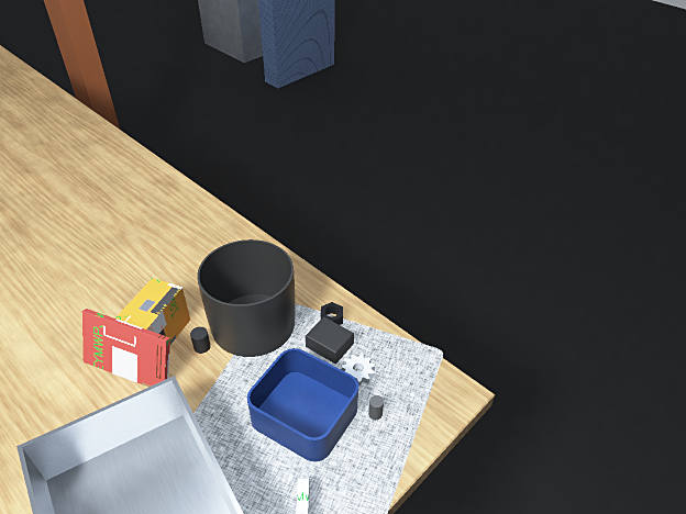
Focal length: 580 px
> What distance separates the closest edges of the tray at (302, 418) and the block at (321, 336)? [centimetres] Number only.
3.4
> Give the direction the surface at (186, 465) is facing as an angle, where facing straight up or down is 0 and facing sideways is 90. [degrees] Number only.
0
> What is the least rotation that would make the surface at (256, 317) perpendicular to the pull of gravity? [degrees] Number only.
90
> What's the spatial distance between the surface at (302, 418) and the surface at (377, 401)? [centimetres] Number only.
9.6
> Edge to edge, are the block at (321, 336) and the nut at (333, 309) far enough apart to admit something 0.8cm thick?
no
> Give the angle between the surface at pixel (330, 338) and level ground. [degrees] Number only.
0
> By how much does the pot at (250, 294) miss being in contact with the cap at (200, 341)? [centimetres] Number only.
0.6
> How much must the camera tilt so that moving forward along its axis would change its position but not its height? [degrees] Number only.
43
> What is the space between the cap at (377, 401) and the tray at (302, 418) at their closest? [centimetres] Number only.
1.4
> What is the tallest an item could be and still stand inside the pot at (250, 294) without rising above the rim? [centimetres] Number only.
10.5
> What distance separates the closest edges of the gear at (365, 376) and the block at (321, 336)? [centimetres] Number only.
0.9
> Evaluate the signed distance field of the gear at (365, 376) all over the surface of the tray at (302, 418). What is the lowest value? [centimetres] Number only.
1.7
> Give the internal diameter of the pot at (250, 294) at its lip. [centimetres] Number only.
12.0
